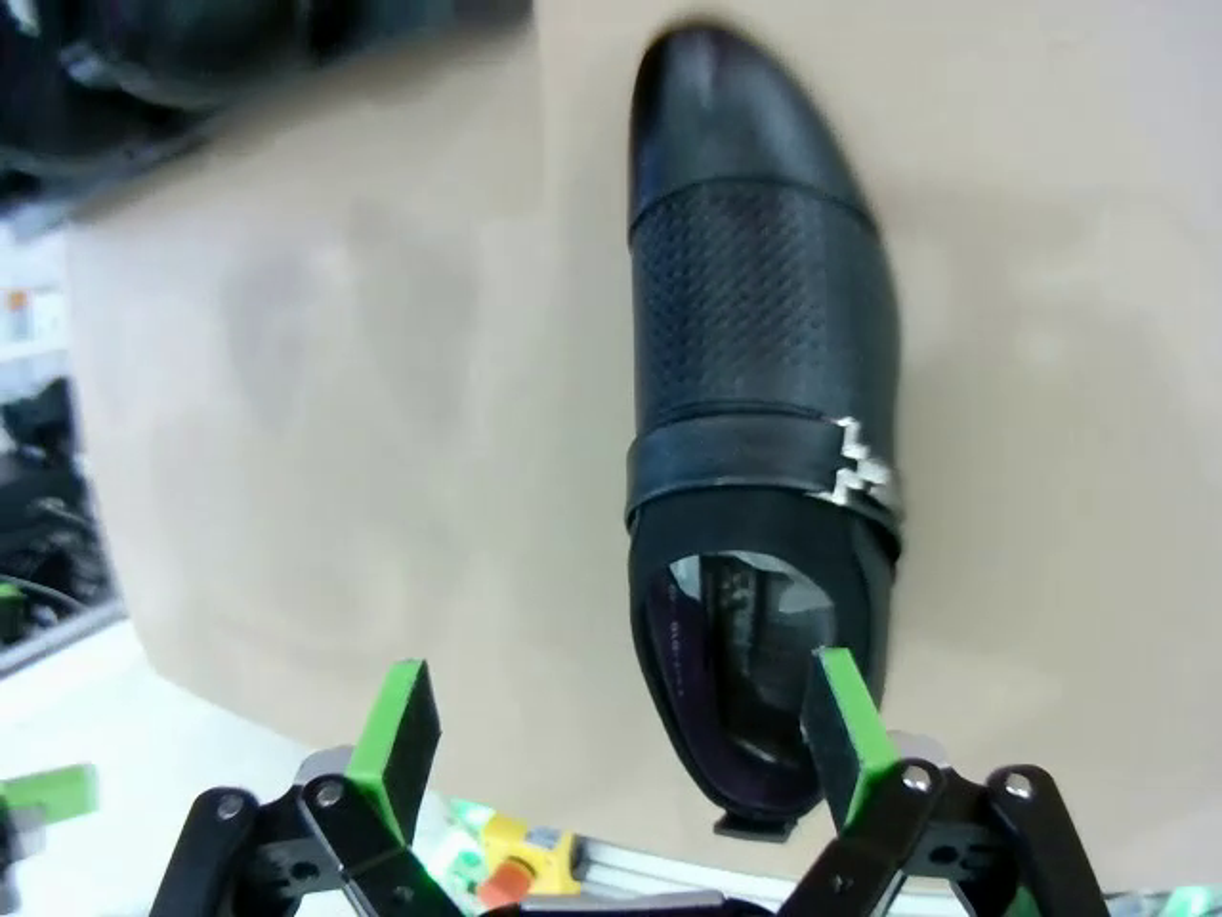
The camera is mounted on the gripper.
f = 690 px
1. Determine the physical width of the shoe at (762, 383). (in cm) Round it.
8
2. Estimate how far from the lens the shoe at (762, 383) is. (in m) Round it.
0.19
